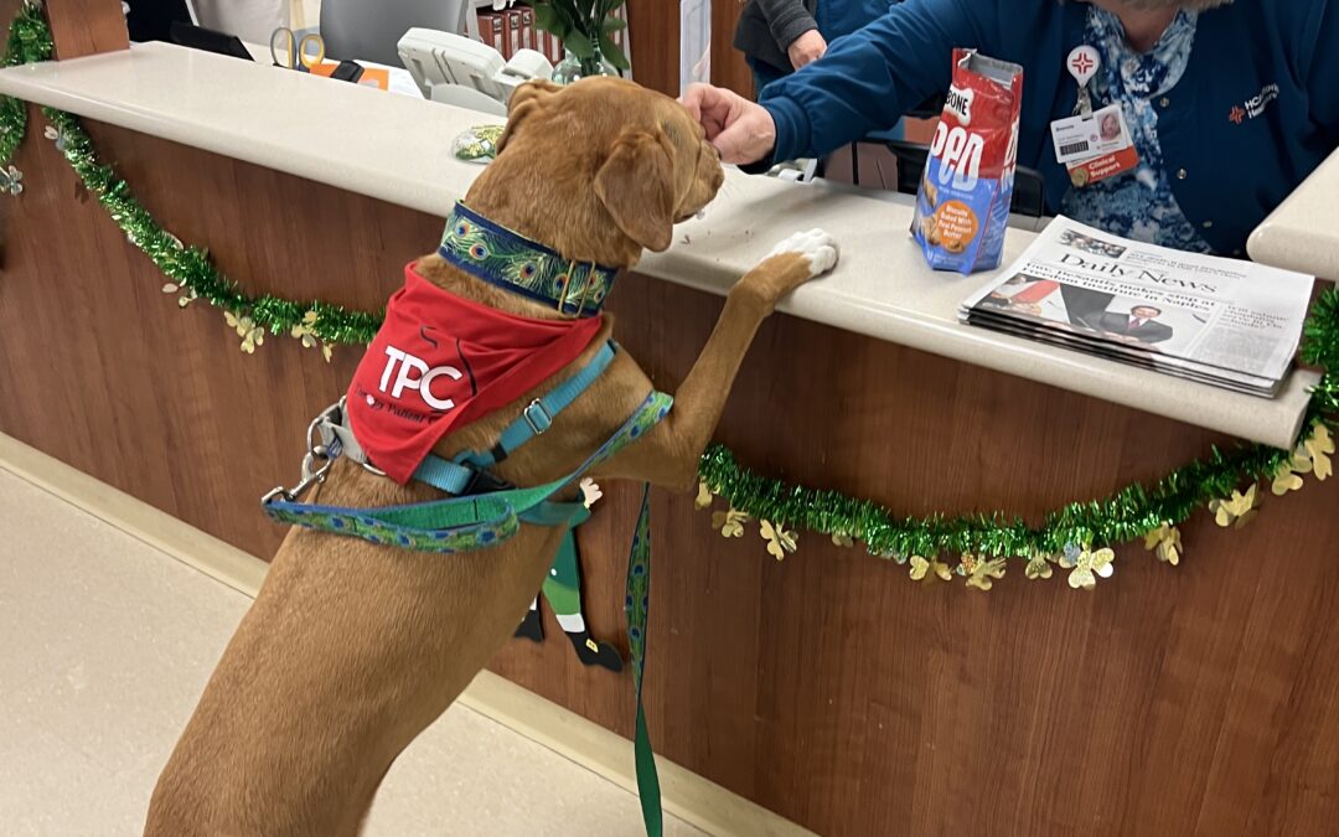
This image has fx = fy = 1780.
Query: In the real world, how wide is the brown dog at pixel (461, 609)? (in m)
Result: 0.20 metres
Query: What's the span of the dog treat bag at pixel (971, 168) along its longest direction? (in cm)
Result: 18 centimetres
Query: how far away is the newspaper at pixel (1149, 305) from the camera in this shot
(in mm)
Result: 1477 millimetres
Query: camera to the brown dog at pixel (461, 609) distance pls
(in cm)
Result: 160 centimetres
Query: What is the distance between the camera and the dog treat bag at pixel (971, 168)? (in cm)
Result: 152 centimetres
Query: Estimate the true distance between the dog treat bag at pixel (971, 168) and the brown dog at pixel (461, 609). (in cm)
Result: 59 centimetres
